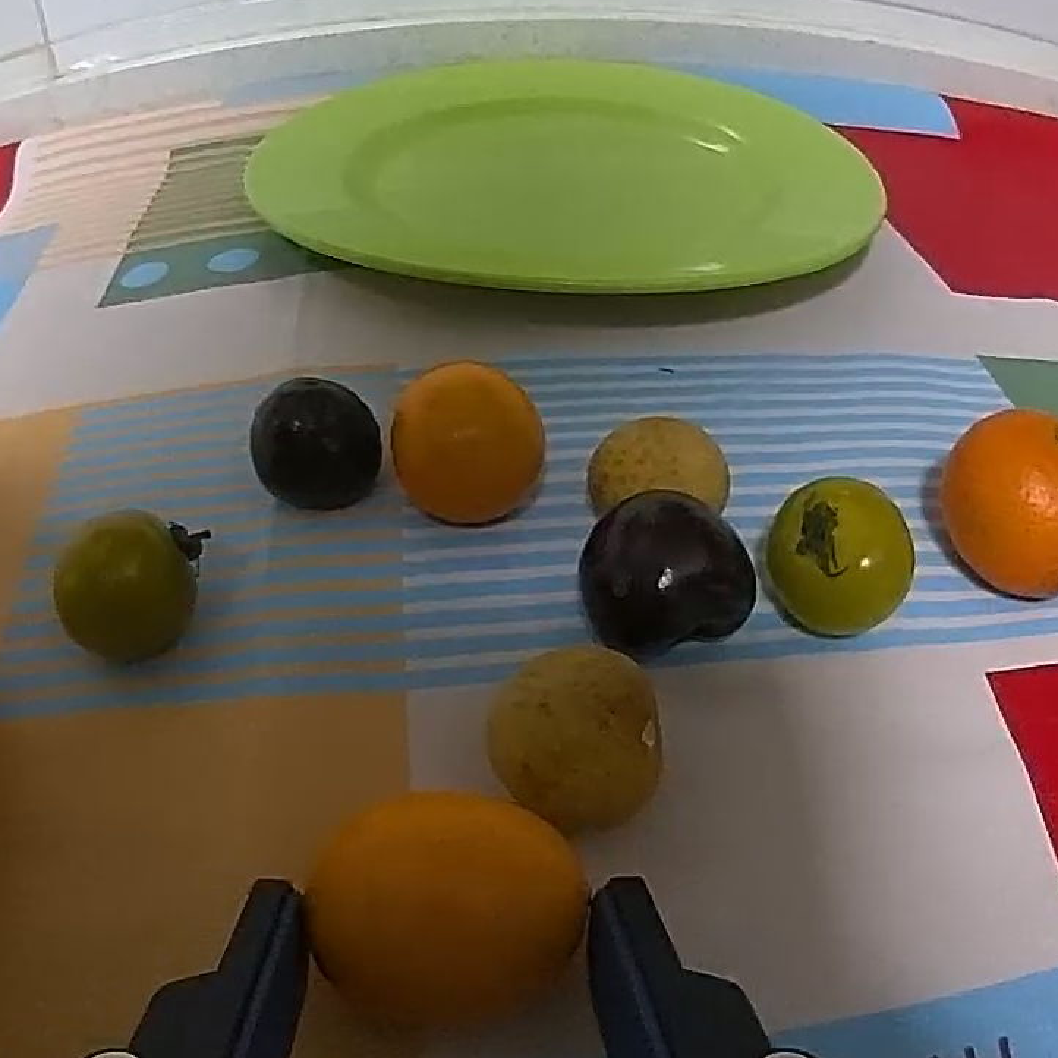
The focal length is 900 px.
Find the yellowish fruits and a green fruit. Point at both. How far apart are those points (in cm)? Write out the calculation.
Yellowish fruits: at (575, 734), depth ≈ 12.7 cm
Green fruit: at (128, 588), depth ≈ 15.4 cm
Offset in the image plane ≈ 7.9 cm
Depth offset = 15.4 - 12.7 = 2.7 cm
Straight-line distance = √(offset in the image plane² + depth offset²) = √(7.9² + 2.7²) = 8.3 cm
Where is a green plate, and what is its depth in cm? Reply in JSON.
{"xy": [567, 182], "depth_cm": 27.9}
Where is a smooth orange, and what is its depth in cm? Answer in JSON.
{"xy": [446, 907], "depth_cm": 10.4}
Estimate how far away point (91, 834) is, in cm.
14.5
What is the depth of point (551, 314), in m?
0.233
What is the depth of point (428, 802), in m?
0.115
